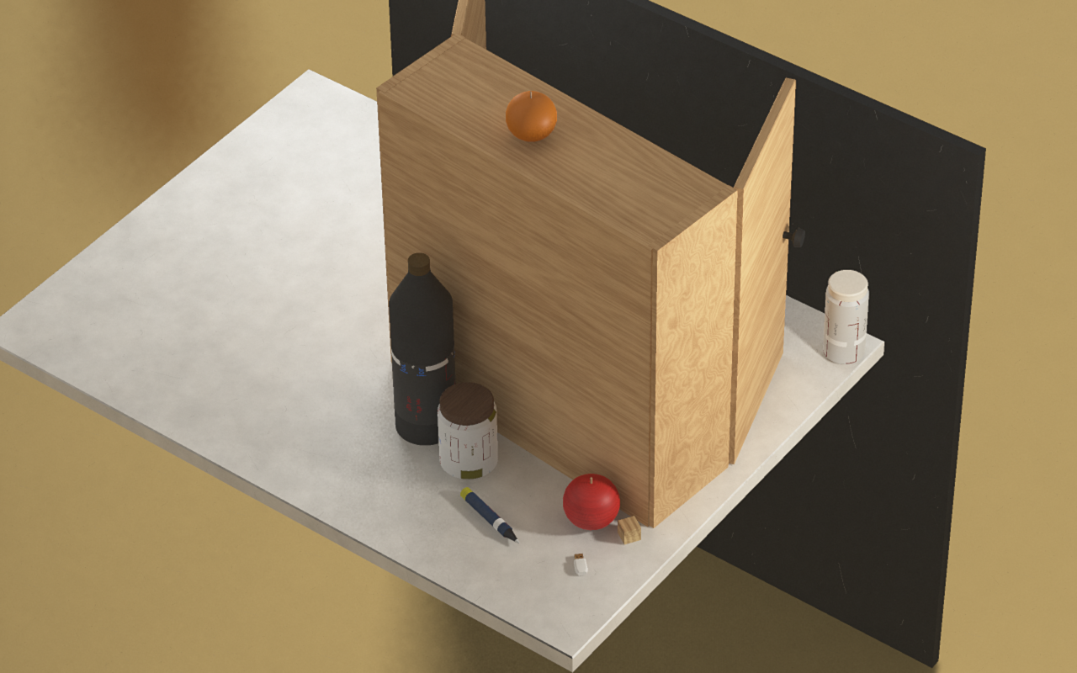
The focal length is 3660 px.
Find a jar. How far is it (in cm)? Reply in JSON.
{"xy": [846, 317], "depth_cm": 519.8}
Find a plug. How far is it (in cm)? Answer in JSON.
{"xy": [580, 564], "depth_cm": 496.9}
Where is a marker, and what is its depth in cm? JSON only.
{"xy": [488, 514], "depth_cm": 503.3}
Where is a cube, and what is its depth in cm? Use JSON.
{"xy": [628, 530], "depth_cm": 499.5}
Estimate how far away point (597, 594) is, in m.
4.942
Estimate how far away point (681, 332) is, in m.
4.834
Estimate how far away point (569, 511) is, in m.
4.998
